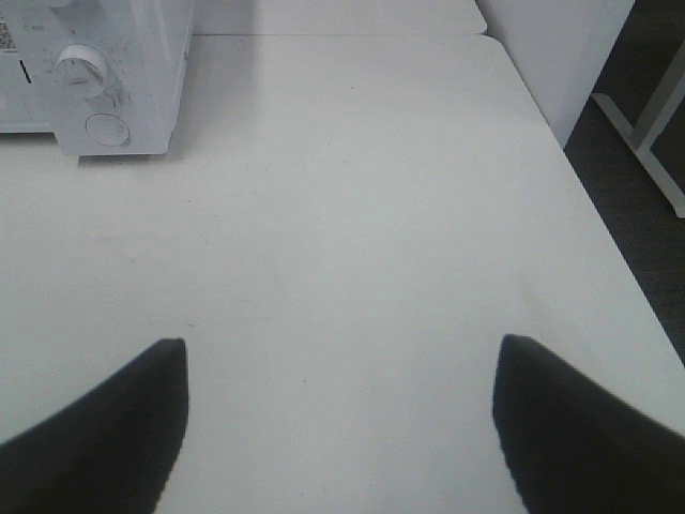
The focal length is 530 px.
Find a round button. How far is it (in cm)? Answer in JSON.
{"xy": [105, 129], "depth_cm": 47.3}
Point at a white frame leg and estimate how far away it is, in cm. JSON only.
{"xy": [640, 136], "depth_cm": 160.4}
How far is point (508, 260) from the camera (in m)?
0.460
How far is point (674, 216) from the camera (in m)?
1.510
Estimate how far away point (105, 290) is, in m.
0.420
